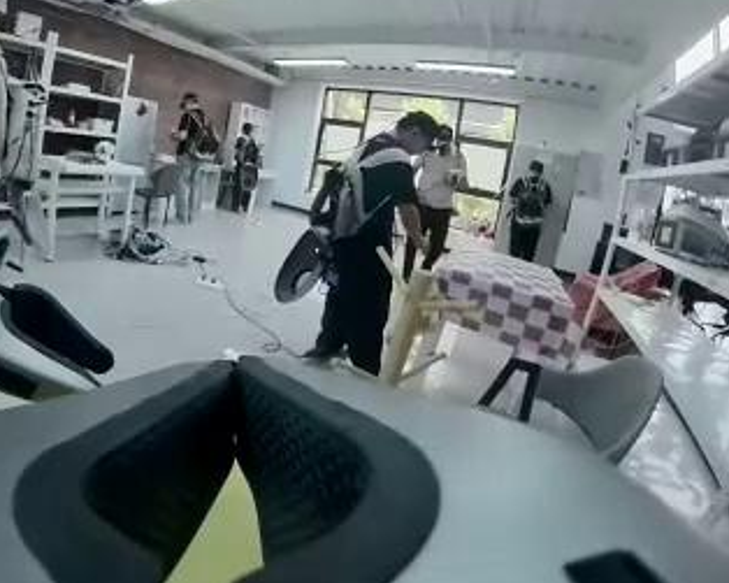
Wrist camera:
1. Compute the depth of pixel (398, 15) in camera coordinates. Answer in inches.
Approximately 127.1 in.
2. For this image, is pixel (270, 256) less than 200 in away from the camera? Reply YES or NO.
YES.
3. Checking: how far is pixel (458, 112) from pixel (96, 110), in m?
Approximately 5.135 m.
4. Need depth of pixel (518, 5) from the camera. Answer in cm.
Approximately 268.8 cm.
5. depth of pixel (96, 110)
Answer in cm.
Approximately 284.8 cm.
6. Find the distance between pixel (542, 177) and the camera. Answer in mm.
Approximately 4365 mm.
